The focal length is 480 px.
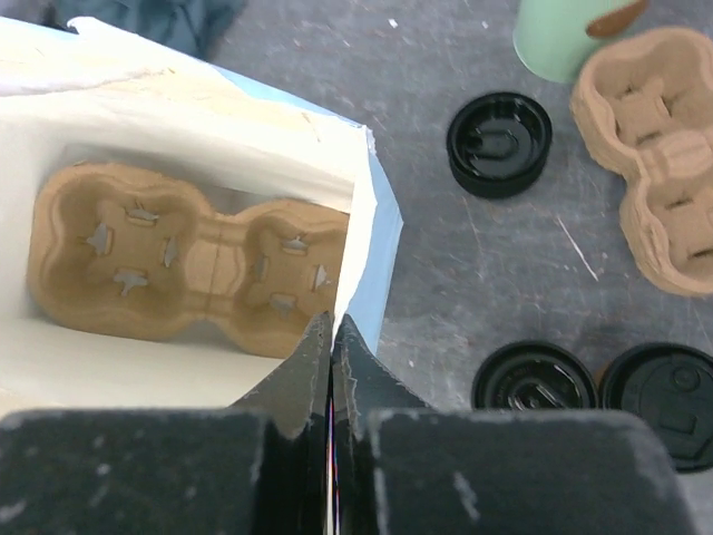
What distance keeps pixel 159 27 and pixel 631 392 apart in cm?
57.8

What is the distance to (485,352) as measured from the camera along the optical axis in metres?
0.46

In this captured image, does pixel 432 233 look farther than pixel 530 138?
Yes

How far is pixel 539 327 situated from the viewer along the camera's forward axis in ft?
1.48

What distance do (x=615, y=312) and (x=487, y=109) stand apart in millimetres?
217

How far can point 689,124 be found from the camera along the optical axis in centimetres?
41.6

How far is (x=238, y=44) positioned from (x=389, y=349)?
1.308ft

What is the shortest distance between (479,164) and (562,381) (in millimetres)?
205

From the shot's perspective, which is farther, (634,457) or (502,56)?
(502,56)

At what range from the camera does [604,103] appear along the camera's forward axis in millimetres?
403

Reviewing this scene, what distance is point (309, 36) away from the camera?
1.806 feet

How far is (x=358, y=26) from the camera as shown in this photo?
1.771 ft

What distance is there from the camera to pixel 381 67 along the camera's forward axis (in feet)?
1.73

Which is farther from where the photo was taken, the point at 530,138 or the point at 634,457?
the point at 530,138

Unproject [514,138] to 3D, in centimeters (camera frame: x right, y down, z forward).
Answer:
(14.3, -11.7, 44.3)

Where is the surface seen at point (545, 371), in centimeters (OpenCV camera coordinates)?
(13.5, 7.4, 34.8)

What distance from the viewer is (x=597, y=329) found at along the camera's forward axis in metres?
0.44

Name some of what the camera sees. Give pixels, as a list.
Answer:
- brown cardboard cup carrier (191, 262)
